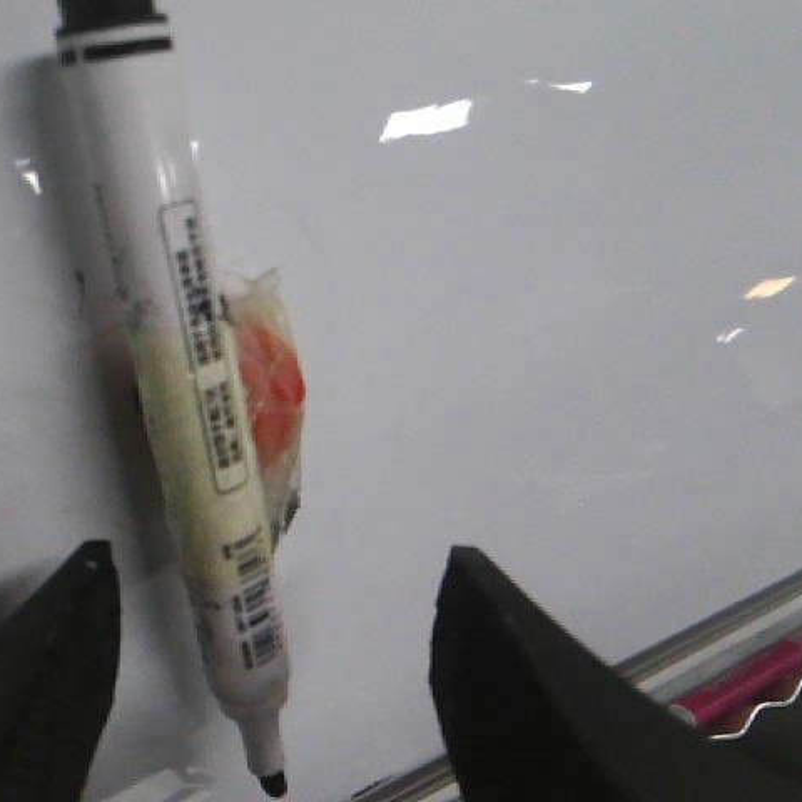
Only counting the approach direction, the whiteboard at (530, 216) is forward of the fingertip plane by 7.3 cm.
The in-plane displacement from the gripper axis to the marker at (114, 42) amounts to 2.1 cm to the left and 7.3 cm up.
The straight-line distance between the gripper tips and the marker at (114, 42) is 7.8 cm.
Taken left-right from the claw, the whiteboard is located 5.2 cm to the right.
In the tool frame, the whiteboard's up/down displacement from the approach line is 4.1 cm up.
